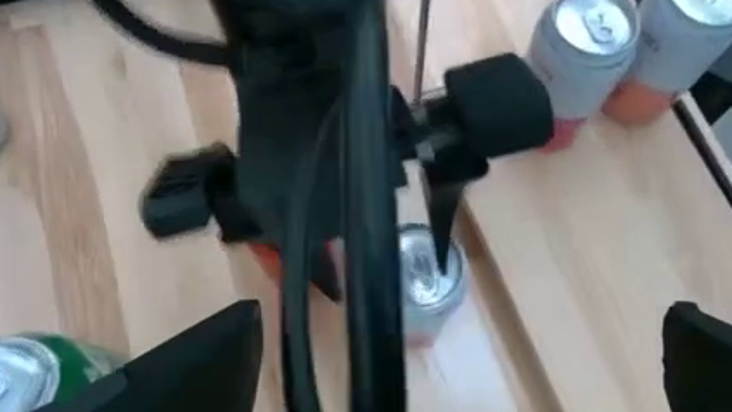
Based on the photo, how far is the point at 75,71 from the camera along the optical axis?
0.53 metres

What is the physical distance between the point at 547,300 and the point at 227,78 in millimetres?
341

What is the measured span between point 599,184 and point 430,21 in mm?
234

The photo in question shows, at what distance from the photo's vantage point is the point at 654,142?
444 mm

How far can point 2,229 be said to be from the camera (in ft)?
1.56

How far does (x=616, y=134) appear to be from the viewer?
447 millimetres

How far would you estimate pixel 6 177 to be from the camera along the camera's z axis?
1.618ft

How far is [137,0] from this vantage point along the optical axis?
0.56m

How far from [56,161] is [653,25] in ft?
1.57

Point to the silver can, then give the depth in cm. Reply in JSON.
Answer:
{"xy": [424, 272], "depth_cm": 34.2}

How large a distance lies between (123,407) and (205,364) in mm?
16

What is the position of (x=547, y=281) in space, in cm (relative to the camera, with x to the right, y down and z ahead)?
(13.5, 5.6, 40.4)

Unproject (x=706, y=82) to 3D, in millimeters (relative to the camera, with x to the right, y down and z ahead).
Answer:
(545, -198, 858)

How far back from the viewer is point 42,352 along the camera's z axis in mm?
316

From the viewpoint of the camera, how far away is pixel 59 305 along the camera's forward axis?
45.1 centimetres

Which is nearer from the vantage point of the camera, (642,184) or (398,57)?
(642,184)

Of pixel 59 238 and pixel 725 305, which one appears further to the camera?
pixel 59 238

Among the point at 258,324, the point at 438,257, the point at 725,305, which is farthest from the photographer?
the point at 725,305
